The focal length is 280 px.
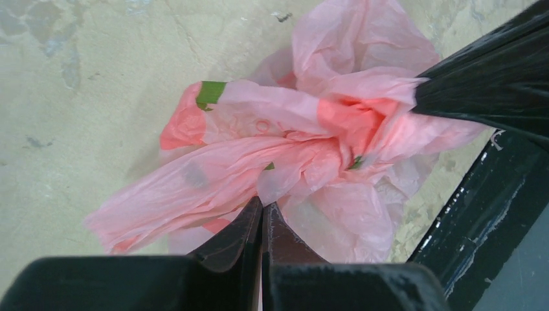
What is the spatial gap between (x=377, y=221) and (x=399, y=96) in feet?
0.26

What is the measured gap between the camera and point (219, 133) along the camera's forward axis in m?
0.16

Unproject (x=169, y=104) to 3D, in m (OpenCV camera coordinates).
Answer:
(-0.092, -0.045, 0.233)

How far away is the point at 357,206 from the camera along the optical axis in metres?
0.16

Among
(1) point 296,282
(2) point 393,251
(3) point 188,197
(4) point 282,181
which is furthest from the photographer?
(2) point 393,251

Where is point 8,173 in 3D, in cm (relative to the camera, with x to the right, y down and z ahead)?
(-21.6, 1.2, 21.9)

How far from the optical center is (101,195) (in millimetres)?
236

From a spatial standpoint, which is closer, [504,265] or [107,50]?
[107,50]

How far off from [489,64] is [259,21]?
0.602ft

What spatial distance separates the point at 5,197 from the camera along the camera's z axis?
0.22 meters

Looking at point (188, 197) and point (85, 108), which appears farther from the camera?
point (85, 108)

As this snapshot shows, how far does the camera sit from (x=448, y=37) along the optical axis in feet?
0.89

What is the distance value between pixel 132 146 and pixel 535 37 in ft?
0.83

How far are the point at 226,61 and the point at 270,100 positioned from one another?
121mm

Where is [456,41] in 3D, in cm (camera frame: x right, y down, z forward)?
(17.6, -11.6, 27.4)

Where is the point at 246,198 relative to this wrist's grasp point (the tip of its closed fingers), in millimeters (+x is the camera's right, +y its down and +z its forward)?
(-10, -1, 8)

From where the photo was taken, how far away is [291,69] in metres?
0.25

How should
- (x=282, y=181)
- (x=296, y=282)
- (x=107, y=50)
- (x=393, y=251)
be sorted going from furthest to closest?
(x=393, y=251)
(x=107, y=50)
(x=282, y=181)
(x=296, y=282)

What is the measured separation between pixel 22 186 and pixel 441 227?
0.40m

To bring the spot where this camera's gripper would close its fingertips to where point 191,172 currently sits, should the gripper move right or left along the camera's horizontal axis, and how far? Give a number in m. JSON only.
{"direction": "left", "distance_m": 0.040}

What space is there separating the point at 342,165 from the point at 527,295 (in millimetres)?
388

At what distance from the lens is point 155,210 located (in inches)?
6.30

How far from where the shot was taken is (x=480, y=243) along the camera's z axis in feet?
1.05

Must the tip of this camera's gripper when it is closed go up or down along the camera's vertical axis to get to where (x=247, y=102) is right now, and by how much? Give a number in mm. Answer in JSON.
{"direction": "up", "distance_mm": 52}

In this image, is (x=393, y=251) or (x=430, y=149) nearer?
(x=430, y=149)

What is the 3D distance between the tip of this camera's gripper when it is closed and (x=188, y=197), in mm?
44

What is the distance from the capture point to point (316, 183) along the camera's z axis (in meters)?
0.14
